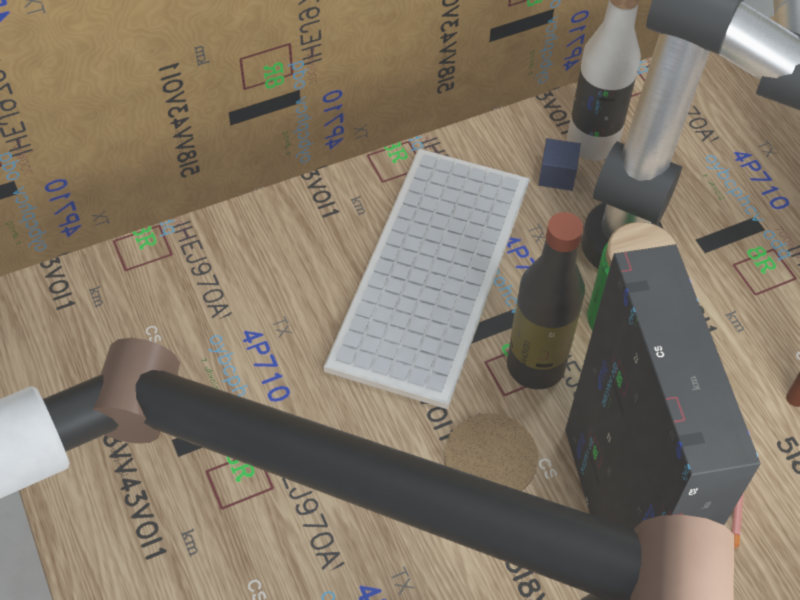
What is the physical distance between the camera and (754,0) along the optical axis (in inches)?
109.54

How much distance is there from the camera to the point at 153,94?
1.488 metres

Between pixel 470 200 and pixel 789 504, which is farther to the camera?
pixel 470 200

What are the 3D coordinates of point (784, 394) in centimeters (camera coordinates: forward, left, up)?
(121.9, -38.4, -9.4)

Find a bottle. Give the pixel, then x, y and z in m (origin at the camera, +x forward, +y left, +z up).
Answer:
(548, 308), at (1.099, -0.134, -0.008)

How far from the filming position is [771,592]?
1.105 meters

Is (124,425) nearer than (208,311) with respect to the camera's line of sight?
Yes

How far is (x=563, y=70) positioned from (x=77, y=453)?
3.181 ft

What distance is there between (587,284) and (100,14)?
61.5 cm

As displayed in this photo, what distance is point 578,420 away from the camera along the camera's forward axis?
1.134 meters

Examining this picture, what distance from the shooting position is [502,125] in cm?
141.0

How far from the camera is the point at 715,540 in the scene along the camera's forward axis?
72.4 centimetres

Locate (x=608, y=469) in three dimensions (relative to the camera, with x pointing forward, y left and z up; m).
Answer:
(1.054, -0.180, -0.147)

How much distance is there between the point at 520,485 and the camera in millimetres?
1155

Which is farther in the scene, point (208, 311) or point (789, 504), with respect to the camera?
point (208, 311)

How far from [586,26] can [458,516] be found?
1.110 m

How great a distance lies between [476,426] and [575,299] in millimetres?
174

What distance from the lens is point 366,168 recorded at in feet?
4.501

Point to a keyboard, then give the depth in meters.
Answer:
[428, 279], 1.269 meters
